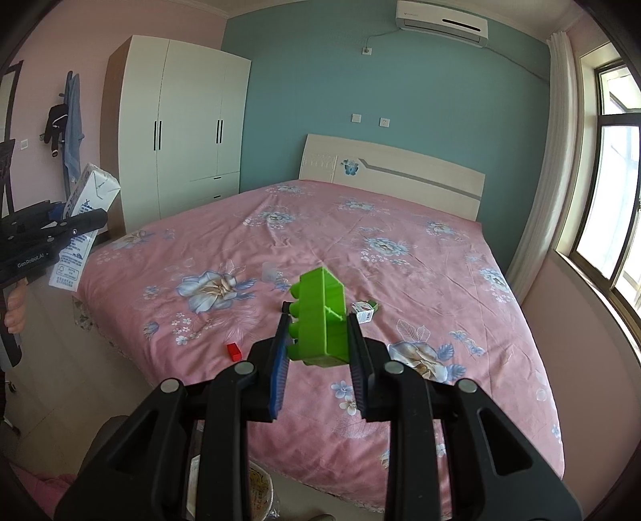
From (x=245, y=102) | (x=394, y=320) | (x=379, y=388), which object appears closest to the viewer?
(x=379, y=388)

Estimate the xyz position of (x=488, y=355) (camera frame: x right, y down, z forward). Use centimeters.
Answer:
(50.1, 27.3, 55.6)

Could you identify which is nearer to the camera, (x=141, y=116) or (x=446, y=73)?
(x=141, y=116)

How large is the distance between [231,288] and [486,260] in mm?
1333

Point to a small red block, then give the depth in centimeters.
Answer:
[233, 352], 48.9 centimeters

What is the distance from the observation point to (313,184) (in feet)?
7.40

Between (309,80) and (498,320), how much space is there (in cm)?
264.8

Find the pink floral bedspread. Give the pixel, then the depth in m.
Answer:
[401, 225], 1.525 m

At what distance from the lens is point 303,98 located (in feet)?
7.22

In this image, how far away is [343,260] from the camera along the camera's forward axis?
0.97m

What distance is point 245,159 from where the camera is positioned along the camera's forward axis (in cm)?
278.2

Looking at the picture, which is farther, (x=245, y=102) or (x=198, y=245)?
(x=245, y=102)

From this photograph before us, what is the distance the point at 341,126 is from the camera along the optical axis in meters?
2.18

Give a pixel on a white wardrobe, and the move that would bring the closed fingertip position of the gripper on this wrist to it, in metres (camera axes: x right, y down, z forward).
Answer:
(180, 132), offset (-1.308, -1.272, 1.714)

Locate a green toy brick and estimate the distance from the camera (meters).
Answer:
(321, 321), 0.104 meters

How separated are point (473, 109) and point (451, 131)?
343 millimetres

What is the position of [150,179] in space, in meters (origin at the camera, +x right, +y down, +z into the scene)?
(-1.506, -0.746, 1.746)

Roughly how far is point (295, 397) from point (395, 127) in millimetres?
2318

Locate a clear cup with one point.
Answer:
[269, 273]

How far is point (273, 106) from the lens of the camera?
235.4 cm

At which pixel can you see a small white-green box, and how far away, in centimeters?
(365, 311), 64.9 centimeters

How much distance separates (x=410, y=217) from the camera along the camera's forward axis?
171.6 cm

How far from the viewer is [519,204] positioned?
169.7 centimetres
